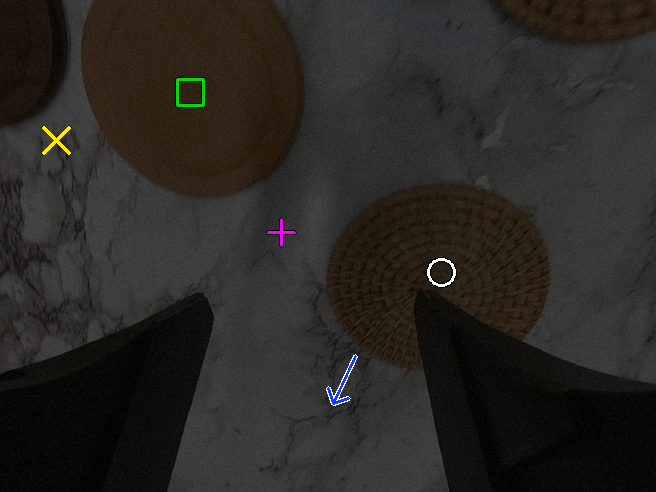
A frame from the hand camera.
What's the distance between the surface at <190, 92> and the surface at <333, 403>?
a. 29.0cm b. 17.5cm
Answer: b.
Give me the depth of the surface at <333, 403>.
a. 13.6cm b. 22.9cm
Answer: b.
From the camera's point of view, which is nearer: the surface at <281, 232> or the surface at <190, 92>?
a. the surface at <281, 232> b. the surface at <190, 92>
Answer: b.
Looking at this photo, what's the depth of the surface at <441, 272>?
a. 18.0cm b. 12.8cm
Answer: a.
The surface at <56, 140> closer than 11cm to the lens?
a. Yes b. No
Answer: b.
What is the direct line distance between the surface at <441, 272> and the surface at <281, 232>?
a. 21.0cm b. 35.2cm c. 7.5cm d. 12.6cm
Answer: c.
